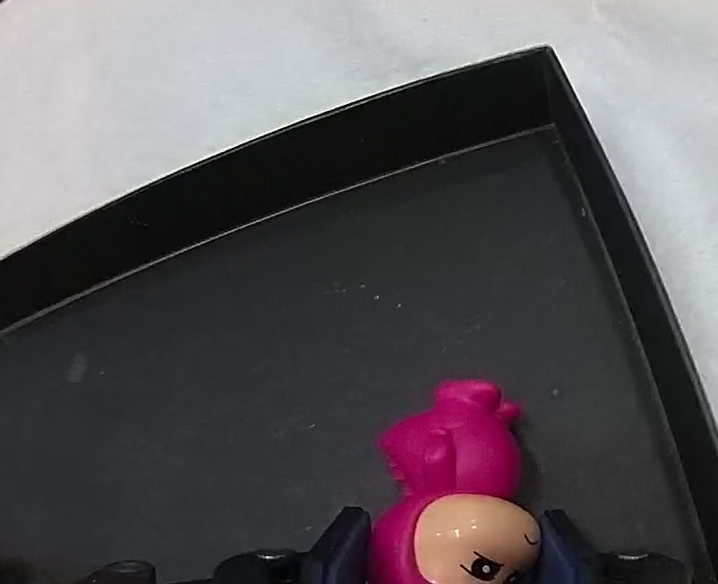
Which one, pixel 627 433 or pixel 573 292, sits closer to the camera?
pixel 627 433

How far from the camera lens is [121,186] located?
0.27 meters

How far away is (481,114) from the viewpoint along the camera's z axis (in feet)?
0.68

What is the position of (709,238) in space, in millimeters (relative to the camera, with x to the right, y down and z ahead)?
(101, -18, 175)

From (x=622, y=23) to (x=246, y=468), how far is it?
0.20 m

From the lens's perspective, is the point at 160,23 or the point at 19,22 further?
the point at 19,22

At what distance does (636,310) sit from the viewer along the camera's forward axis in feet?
0.56

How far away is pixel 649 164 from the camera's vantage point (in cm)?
19.2

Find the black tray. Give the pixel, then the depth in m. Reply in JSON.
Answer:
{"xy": [220, 344], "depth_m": 0.213}

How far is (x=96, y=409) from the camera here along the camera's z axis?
0.22 meters

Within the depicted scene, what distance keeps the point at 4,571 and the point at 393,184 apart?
7.71 inches

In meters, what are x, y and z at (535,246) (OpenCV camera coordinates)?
(0.052, -0.014, 0.193)

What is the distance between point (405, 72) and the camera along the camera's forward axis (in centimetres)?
24.3

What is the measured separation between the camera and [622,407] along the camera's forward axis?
0.16m

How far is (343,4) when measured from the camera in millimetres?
276

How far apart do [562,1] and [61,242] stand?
20.8 centimetres

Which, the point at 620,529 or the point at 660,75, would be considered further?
the point at 660,75
